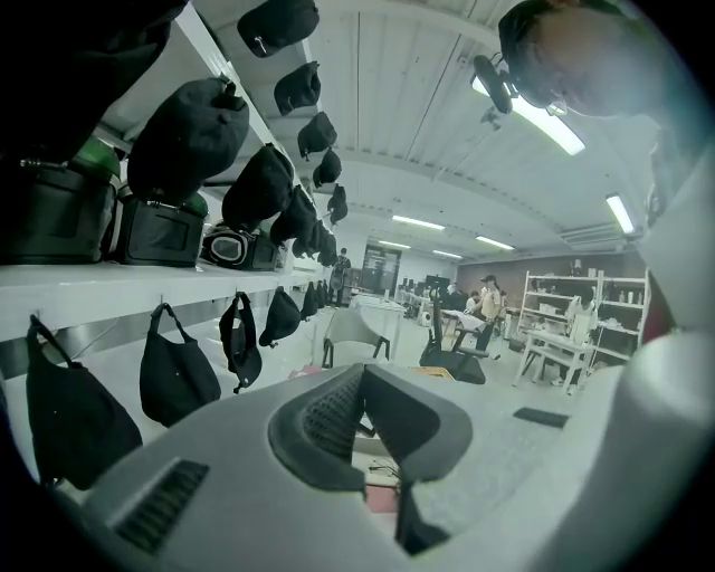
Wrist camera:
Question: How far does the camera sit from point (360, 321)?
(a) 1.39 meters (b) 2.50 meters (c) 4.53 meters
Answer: a

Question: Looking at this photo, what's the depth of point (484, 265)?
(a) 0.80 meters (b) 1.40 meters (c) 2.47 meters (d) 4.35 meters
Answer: d

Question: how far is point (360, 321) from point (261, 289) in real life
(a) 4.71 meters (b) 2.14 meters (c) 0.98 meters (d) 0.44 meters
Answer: c

